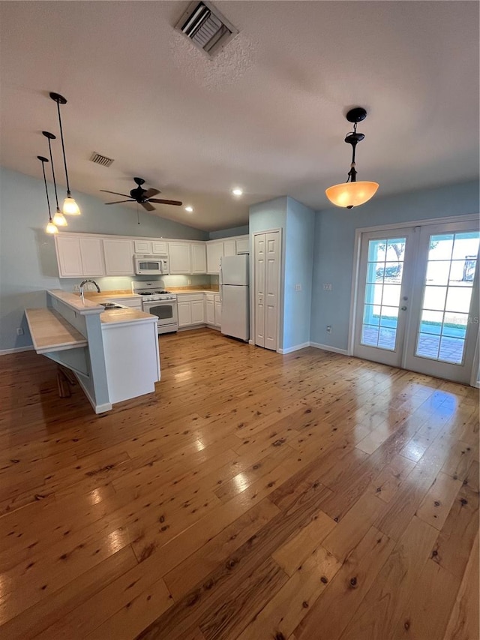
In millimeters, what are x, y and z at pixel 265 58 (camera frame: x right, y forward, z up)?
(173, 1711, 1742)

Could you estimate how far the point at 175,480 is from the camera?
1799 mm

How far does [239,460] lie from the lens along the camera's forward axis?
198cm

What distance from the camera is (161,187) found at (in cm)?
429

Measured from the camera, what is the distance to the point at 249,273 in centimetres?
485

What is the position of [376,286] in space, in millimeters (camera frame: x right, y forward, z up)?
(2085, 3904, 514)

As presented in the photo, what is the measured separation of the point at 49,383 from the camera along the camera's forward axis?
11.1 ft

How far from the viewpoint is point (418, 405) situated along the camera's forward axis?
2736 millimetres

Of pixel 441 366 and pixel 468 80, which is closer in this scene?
pixel 468 80

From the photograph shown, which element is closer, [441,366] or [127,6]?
[127,6]

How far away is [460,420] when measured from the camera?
8.07 ft

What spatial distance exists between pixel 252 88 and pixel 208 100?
0.41m

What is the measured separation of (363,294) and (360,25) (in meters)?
3.19

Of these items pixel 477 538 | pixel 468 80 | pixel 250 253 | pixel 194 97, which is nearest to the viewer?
pixel 477 538

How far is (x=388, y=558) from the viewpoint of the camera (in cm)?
131

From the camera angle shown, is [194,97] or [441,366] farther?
[441,366]

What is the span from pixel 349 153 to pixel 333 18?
1426 millimetres

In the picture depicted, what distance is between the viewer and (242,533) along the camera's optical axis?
4.68 feet

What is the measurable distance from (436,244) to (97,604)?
440 centimetres

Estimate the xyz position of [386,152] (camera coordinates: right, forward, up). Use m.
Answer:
(1.48, 2.59, 1.69)

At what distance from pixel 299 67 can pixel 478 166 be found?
89.6 inches

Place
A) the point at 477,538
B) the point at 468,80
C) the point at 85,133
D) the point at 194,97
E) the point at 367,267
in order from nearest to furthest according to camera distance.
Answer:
1. the point at 477,538
2. the point at 468,80
3. the point at 194,97
4. the point at 85,133
5. the point at 367,267

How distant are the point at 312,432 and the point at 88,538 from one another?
174cm
